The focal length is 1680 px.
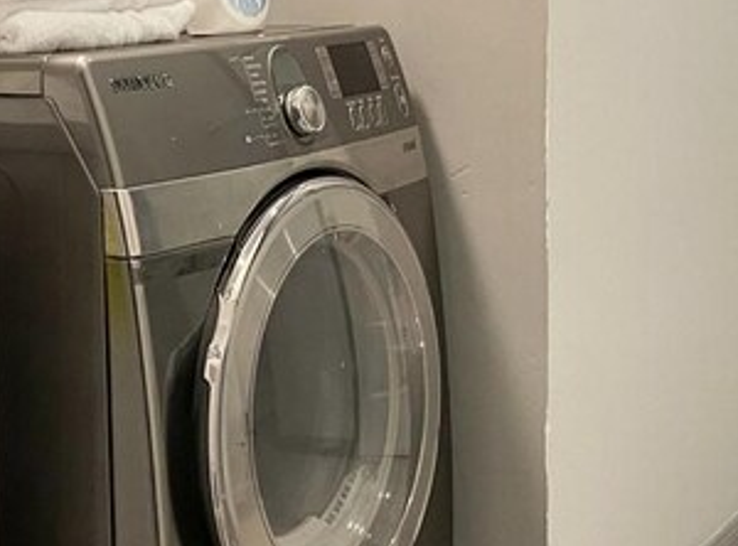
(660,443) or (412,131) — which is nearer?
(412,131)

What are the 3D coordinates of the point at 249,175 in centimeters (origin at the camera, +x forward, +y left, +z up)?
(175, 12, 10)

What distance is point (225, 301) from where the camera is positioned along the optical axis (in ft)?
5.53

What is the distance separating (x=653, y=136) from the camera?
2447 mm

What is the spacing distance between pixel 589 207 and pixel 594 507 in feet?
1.37

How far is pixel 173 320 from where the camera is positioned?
1.64 m

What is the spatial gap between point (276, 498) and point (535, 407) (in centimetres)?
44

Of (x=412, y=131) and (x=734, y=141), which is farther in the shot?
(x=734, y=141)

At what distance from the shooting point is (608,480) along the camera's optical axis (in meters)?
2.39

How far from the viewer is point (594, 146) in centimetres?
224

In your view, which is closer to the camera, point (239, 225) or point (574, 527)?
point (239, 225)

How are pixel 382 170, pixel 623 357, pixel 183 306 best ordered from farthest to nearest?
pixel 623 357 > pixel 382 170 > pixel 183 306

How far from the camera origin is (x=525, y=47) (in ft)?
6.87

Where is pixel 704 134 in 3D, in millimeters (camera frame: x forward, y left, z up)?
(2640, -517, 216)

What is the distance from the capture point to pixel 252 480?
5.67 feet

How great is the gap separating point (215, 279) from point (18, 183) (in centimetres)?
22

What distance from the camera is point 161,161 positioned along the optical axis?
1644 millimetres

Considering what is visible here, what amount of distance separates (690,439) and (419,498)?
0.77m

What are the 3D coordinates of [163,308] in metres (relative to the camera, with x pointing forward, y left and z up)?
(1.63, 0.20, -0.03)

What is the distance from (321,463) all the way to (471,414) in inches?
13.0

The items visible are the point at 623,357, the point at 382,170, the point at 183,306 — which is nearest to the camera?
the point at 183,306

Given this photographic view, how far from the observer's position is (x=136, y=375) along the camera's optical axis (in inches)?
63.6

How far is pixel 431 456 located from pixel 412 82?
1.58 ft
